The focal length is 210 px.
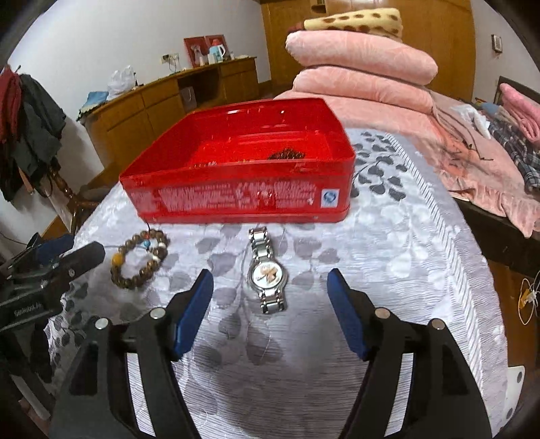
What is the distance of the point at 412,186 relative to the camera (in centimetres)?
22.0

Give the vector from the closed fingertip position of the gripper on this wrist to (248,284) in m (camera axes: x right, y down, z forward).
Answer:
(-0.019, 0.013, 0.031)

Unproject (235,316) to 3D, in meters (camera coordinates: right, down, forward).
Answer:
(-0.026, 0.070, 0.142)

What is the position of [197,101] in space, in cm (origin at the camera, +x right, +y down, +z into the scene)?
(-76.9, -126.0, 181.6)

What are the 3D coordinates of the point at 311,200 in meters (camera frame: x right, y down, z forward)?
(0.035, -0.018, 0.179)

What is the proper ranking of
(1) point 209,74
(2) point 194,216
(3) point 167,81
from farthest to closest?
(1) point 209,74
(3) point 167,81
(2) point 194,216

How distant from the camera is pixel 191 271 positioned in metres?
0.17

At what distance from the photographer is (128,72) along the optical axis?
3.353ft

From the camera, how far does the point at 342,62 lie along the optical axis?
62.0 cm

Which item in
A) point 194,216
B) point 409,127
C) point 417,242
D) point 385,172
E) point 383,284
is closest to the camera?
point 383,284

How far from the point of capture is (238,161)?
0.30 metres

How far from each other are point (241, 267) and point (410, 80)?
927 millimetres

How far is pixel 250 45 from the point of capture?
251.1 cm

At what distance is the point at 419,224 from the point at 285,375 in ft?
0.62

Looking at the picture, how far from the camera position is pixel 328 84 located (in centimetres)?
70.3

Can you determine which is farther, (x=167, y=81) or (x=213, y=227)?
(x=167, y=81)

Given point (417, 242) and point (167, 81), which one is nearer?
point (417, 242)

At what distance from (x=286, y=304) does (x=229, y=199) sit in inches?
4.08

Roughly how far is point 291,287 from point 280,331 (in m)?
0.04

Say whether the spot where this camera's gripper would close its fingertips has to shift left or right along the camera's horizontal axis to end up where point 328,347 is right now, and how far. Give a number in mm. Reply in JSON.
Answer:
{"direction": "right", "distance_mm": 38}

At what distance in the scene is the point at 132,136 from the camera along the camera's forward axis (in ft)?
3.97

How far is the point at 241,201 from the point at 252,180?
0.03 meters

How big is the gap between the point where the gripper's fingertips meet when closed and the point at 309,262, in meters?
0.05

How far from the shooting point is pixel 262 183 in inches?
6.72

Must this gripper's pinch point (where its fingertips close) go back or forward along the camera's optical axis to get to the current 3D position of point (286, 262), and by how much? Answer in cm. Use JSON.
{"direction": "forward", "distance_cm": 4.2}

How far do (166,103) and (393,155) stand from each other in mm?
1755

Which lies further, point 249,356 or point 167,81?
point 167,81
